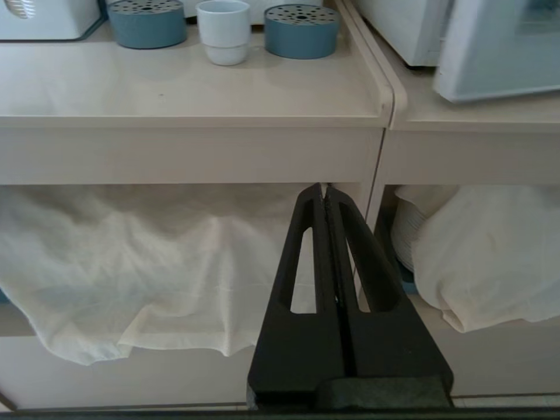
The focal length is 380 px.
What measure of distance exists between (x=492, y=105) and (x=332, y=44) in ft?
0.826

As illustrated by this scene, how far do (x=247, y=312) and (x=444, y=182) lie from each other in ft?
1.481

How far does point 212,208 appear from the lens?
73.0cm

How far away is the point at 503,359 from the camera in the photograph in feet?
2.914

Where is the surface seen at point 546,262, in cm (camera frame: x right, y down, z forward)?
(53.7, 10.5, 74.4)

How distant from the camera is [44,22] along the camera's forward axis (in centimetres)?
60.4

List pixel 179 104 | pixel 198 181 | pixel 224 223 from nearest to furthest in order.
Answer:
pixel 179 104 → pixel 198 181 → pixel 224 223

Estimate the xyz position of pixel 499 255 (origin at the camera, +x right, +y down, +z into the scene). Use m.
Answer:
(0.438, 0.090, 0.742)

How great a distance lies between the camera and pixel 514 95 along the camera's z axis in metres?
0.496

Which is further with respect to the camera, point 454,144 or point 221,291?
point 221,291

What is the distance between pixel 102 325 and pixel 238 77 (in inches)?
22.60

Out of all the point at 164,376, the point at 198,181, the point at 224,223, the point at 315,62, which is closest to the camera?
the point at 198,181

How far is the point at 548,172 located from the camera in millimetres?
510

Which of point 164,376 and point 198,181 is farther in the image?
point 164,376

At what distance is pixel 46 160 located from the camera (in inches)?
18.86

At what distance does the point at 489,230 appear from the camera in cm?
71.6

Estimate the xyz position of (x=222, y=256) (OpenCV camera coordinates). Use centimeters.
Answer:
(-10.9, 8.9, 72.7)

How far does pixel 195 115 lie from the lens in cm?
44.4

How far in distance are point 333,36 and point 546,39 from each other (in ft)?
0.928

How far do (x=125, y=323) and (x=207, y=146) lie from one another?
49.0 cm

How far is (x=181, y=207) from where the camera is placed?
75.0cm

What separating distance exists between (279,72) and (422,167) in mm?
238
